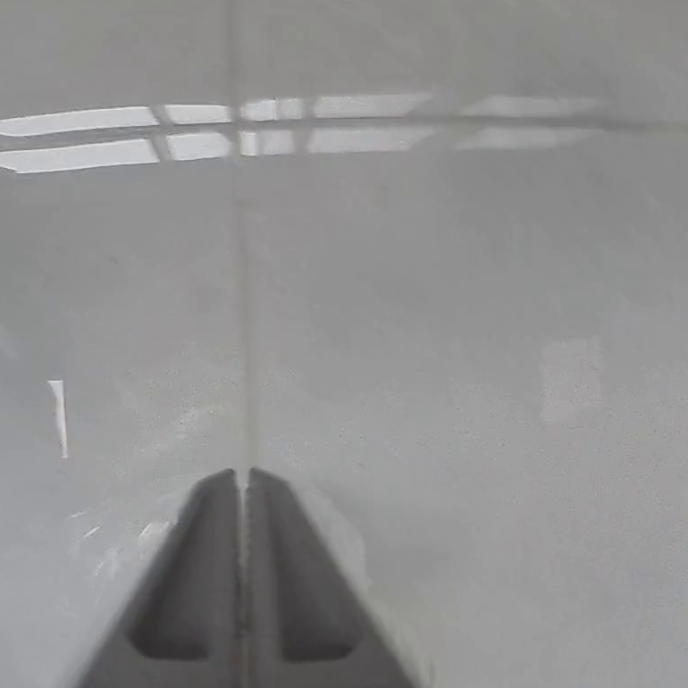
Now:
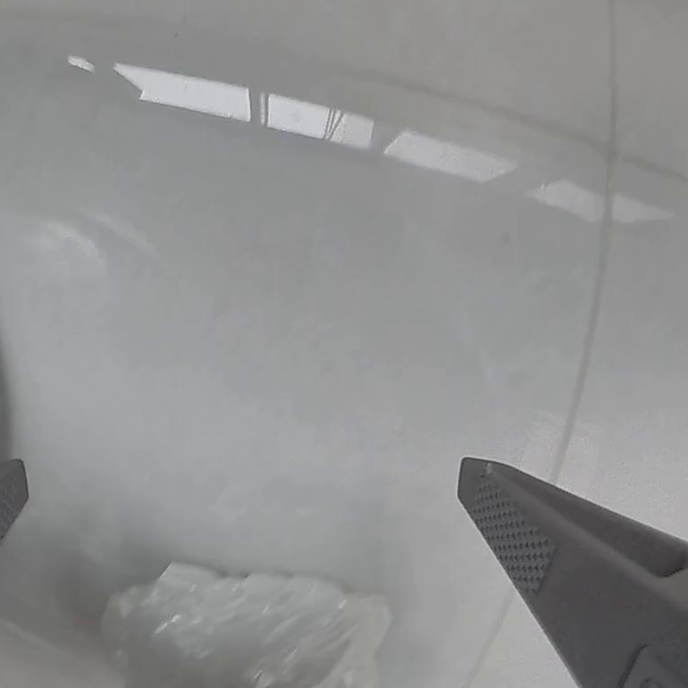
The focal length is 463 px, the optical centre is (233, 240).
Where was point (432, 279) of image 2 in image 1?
[41, 307]
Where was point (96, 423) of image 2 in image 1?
out of view
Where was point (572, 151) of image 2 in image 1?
[174, 123]
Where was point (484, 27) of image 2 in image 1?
[61, 34]
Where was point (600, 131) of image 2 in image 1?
[211, 87]
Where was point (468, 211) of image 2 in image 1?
[63, 228]
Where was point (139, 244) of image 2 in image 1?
out of view
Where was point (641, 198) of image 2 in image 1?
[284, 142]
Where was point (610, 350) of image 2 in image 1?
[281, 328]
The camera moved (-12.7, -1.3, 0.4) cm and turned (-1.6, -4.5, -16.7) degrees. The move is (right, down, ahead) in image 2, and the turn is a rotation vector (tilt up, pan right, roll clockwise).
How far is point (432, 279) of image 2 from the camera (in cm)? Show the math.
Same point in image 1: (41, 307)
Lens distortion: too large to triangulate
Depth by eye ≈ 15.5 cm
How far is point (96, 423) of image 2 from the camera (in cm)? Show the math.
Same point in image 1: out of view, so can't triangulate
Depth by eye ≈ 15.6 cm
